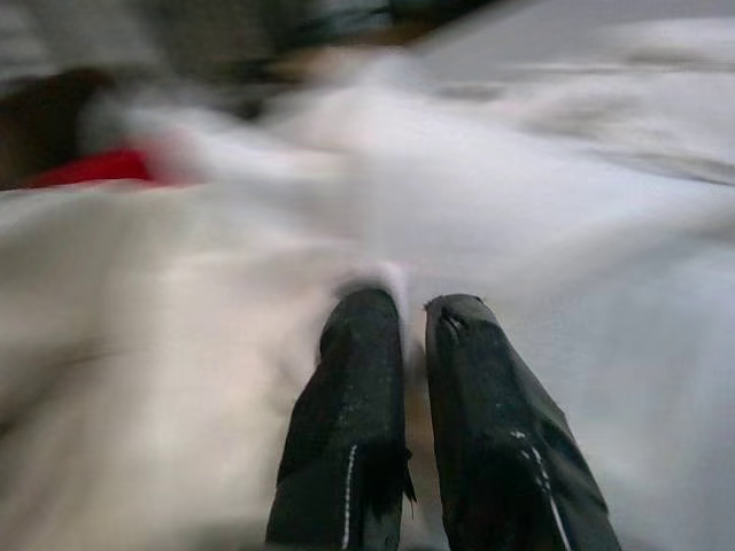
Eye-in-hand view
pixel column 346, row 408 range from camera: 6 cm
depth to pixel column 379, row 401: 6 cm
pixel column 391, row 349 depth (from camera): 7 cm
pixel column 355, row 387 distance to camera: 7 cm
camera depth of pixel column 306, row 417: 7 cm
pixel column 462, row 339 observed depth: 7 cm
